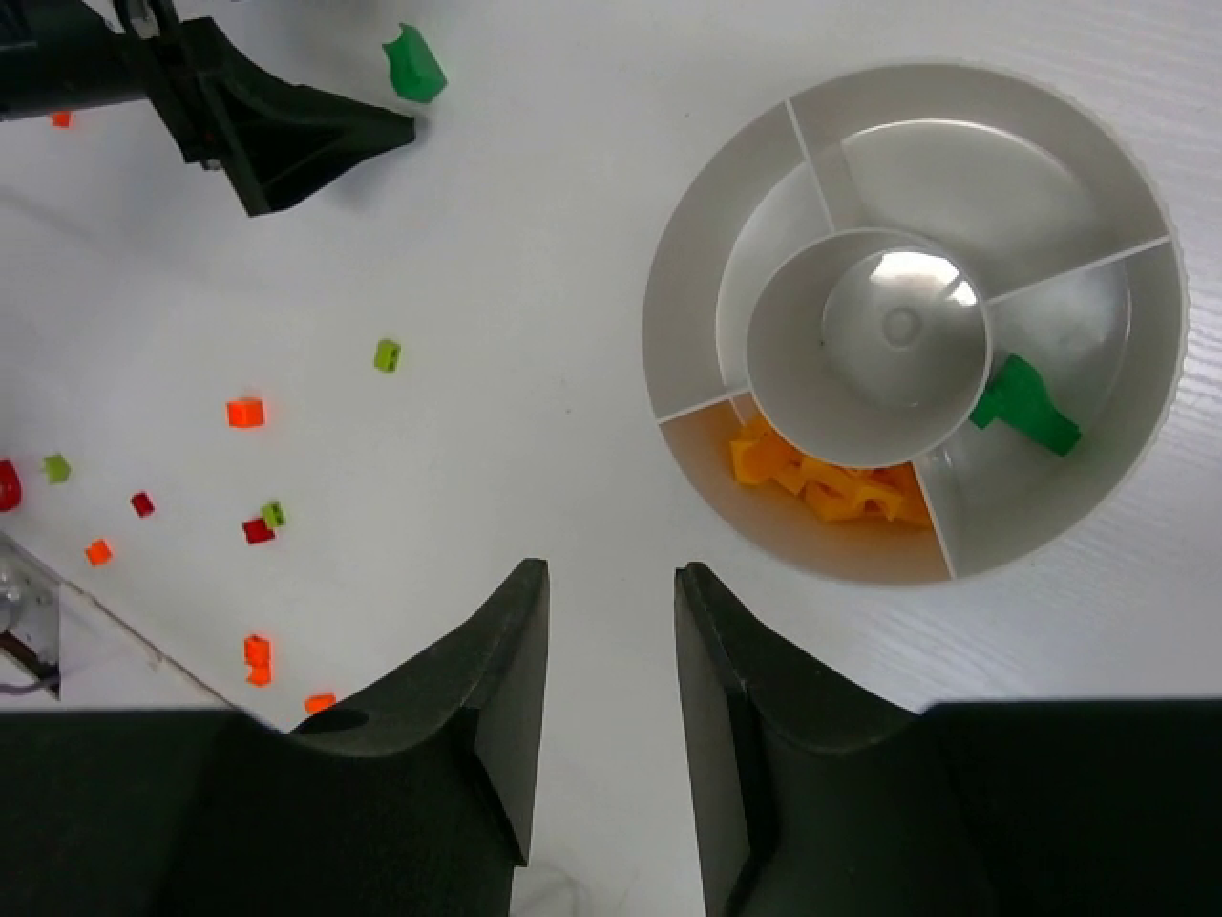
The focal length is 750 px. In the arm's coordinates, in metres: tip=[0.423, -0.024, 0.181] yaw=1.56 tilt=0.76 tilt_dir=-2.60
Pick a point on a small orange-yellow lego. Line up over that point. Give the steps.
Small orange-yellow lego: pixel (842, 495)
Spot straight below the gripper: (786, 447)
Gap right in the image ≈ 0.020 m
Gap up in the image ≈ -0.017 m
Image right, in the arm's axes = (cos(yaw), sin(yaw)) = (cos(1.56), sin(1.56)) = (0.011, 1.000)
Image up, in the arm's axes = (-sin(yaw), cos(yaw)) = (-1.000, 0.011)
Move = gap right · image right + gap up · image up = 0.020 · (0.011, 1.000) + (-0.017) · (-1.000, 0.011) = (0.017, 0.020) m
Target = tip + move = (0.423, -0.024) + (0.017, 0.020) = (0.440, -0.004) m
Length of the move = √(0.017² + 0.020²) = 0.026 m
Lined up before the move (within 0.02 m)? 0.026 ≥ 0.02, so no
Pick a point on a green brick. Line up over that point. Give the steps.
Green brick: pixel (388, 348)
Spot straight below the gripper: (786, 447)
Gap right in the image ≈ -0.233 m
Gap up in the image ≈ 0.024 m
Image right, in the arm's axes = (cos(yaw), sin(yaw)) = (cos(1.56), sin(1.56)) = (0.011, 1.000)
Image up, in the arm's axes = (-sin(yaw), cos(yaw)) = (-1.000, 0.011)
Move = gap right · image right + gap up · image up = -0.233 · (0.011, 1.000) + 0.024 · (-1.000, 0.011) = (-0.027, -0.233) m
Target = tip + move = (0.423, -0.024) + (-0.027, -0.233) = (0.396, -0.257) m
Length of the move = √((-0.027)² + (-0.233)²) = 0.235 m
Lined up before the move (within 0.02 m)? 0.235 ≥ 0.02, so no
